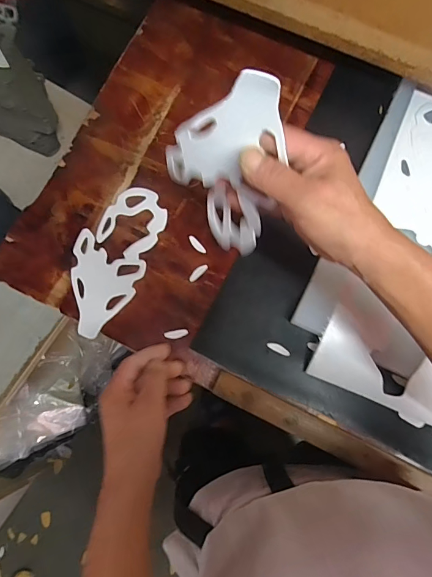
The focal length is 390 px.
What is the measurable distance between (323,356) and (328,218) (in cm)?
27.5

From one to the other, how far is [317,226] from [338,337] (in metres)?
0.26

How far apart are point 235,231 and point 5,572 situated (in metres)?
1.45

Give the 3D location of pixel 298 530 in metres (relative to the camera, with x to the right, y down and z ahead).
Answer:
(0.073, 0.214, 0.348)

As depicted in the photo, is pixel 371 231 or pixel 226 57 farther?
pixel 226 57

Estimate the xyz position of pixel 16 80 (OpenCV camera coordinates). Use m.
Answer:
(-0.317, -0.330, 0.625)

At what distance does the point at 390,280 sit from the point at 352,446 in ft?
0.92

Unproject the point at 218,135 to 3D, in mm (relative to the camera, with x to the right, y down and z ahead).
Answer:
(2, -118, 305)

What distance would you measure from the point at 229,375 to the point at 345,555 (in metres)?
0.26

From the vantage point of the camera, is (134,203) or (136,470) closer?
(136,470)

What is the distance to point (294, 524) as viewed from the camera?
1.178ft

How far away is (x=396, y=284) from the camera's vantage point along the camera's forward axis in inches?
12.08

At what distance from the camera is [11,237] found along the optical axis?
1.869 feet

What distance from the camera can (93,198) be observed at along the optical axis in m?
0.59

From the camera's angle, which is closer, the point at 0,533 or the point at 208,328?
the point at 208,328

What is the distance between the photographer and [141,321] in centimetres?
55.1

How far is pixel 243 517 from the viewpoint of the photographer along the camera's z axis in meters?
0.41

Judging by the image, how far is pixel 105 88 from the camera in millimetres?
626

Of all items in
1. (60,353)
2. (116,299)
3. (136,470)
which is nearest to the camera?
(136,470)

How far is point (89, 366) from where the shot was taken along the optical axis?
1087 mm

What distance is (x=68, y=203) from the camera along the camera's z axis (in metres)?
0.59

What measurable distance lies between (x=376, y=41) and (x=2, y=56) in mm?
561

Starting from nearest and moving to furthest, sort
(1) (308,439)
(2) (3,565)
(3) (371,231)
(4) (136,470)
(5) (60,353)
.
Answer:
(3) (371,231) → (4) (136,470) → (1) (308,439) → (5) (60,353) → (2) (3,565)
